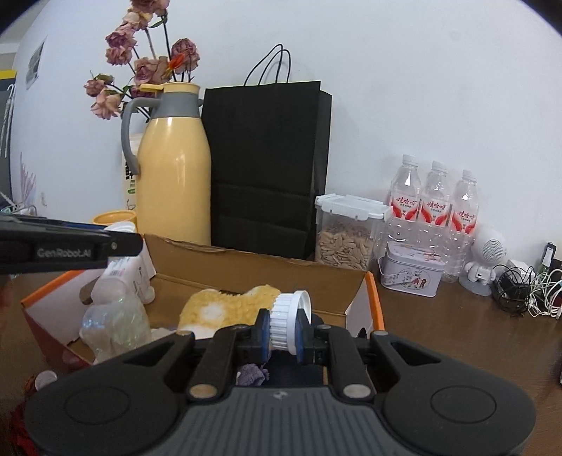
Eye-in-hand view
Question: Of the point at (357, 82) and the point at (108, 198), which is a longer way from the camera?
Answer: It would be the point at (108, 198).

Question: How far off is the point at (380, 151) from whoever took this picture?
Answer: The camera is 46.9 cm from the point at (380, 151).

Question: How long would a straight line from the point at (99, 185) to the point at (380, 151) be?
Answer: I get 95.8 cm.

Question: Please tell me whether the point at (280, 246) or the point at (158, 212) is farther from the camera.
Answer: I'd go with the point at (280, 246).

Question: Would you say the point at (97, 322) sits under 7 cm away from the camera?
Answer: no

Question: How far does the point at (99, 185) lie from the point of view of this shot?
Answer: It's roughly 80.0 cm from the lens.

